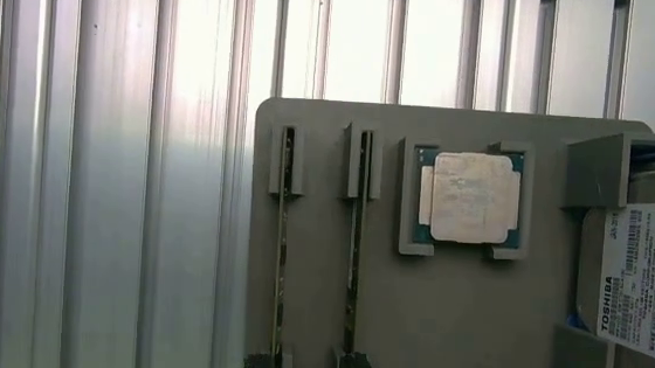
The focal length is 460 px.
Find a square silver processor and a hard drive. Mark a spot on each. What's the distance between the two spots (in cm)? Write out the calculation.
Square silver processor: pixel (473, 196), depth ≈ 22.1 cm
Hard drive: pixel (632, 279), depth ≈ 19.5 cm
Offset across the image ≈ 6.9 cm
Depth offset = 22.1 − 19.5 = 2.6 cm
Straight-line distance = √(offset across the image² + depth offset²) = √(6.9² + 2.6²) = 7.4 cm
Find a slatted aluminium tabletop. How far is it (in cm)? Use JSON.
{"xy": [89, 234], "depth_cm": 23.7}
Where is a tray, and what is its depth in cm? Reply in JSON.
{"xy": [439, 339], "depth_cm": 23.5}
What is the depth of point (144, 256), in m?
0.238
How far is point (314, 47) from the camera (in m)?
0.238
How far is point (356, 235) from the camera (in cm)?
22.1
